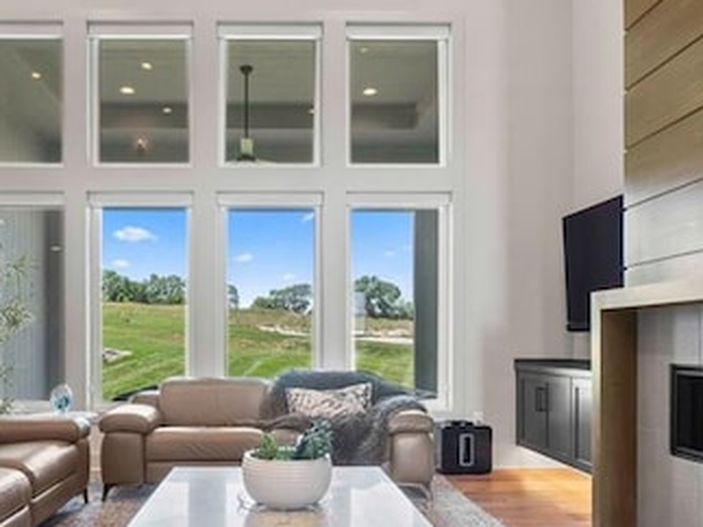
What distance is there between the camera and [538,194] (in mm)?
6286

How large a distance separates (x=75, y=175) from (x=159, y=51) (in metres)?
1.26

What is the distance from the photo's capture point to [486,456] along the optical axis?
5.70 meters

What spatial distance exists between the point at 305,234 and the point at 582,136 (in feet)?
7.63

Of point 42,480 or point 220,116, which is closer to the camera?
point 42,480

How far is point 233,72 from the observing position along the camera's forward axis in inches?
248

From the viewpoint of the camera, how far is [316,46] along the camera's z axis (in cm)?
628

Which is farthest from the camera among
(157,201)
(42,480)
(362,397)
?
(157,201)

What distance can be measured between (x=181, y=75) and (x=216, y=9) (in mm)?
591

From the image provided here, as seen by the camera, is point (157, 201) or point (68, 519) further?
point (157, 201)

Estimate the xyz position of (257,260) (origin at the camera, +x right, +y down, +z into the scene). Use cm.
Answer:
(-80, -2, 617)

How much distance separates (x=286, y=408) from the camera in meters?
5.05

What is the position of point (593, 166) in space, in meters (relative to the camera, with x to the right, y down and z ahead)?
(1.83, -0.73, 5.97)

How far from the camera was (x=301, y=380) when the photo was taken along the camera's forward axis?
5247mm

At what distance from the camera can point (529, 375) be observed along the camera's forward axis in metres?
5.73

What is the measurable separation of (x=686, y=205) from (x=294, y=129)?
11.8 feet

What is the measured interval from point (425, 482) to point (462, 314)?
1875 mm

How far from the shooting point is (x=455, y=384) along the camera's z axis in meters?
6.12

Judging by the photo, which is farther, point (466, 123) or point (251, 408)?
point (466, 123)

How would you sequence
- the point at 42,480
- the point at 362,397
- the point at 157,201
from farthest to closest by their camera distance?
the point at 157,201 → the point at 362,397 → the point at 42,480

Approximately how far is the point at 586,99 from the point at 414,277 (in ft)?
6.30

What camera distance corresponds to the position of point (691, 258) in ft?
11.0

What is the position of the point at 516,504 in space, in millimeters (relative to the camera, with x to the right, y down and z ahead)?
(1029, 1521, 4687)
